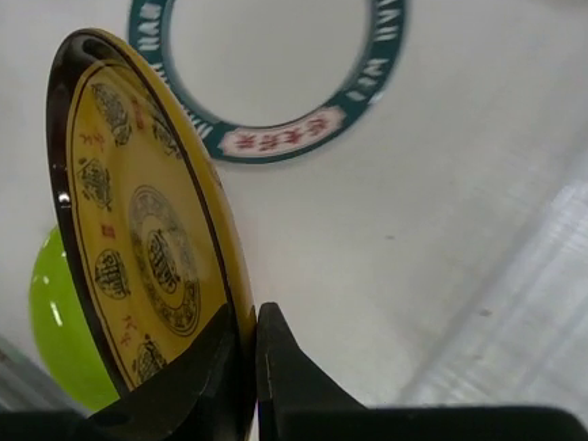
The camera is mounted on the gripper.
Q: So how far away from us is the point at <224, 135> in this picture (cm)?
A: The point at <224, 135> sits about 34.4 cm away.
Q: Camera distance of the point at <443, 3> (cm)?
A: I'd estimate 33.1 cm.
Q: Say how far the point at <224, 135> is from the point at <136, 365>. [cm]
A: Somewhere around 19.3 cm.
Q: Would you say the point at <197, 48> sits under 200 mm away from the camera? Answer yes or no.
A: no
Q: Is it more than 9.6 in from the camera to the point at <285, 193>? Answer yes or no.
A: yes
